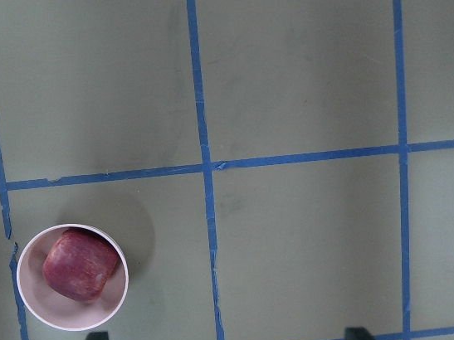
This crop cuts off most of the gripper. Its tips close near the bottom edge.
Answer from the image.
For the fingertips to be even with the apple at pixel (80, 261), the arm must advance 257 mm.
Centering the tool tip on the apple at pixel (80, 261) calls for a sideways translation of 140 mm left.
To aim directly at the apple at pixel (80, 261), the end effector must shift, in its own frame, down.
